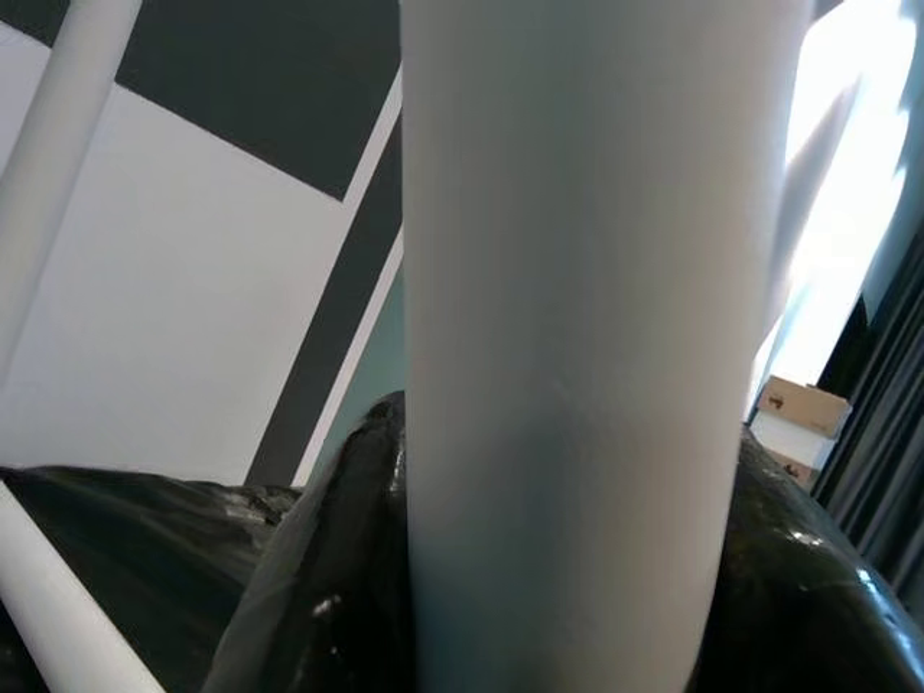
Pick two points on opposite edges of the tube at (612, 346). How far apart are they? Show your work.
Physical size ≈ 3.5 cm
Endpoints: (407, 346), (757, 346)
Apparent size = 757 - 407 = 350 px
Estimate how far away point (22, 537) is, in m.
0.378
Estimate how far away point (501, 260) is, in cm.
5.4
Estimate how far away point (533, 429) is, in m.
0.054
